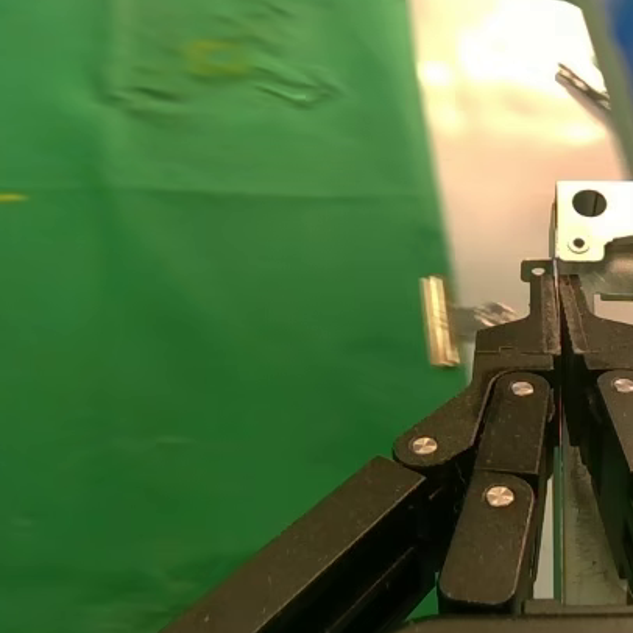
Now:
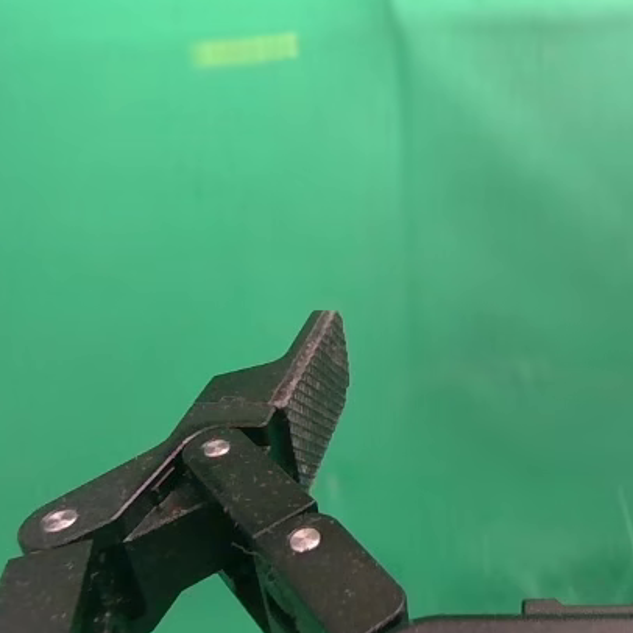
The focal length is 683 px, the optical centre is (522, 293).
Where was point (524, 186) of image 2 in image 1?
[187, 313]
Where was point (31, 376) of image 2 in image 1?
out of view
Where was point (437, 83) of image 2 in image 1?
[131, 234]
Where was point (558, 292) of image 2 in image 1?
[201, 386]
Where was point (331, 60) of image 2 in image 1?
[48, 208]
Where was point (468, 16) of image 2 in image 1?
[162, 184]
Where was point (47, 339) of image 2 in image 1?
out of view
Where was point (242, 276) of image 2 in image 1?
out of view
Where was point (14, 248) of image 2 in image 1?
out of view
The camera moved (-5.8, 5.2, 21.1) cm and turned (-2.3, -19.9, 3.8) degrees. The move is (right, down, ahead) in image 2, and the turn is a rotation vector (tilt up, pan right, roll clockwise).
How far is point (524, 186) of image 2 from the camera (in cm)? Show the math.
Match in image 1: (187, 313)
Lens distortion: small
With the camera's turn undone = (187, 313) rotated by (2.3, 19.9, -3.8) degrees = (448, 297)
Parallax in y = 297 - 186 = 111 px
Pixels from centre = 297 - 293 = 4 px
Depth = (focal length × move down - pixels from centre × move ahead) / parallax = (683 × 5.2 - 4 × 21.1) / 111 = (3551.6 - 84.4) / 111 = 3467.2 / 111 = 31.2 cm
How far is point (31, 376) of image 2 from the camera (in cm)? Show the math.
Match in image 1: out of view, so can't triangulate
Depth by eye ≈ 26.2 cm
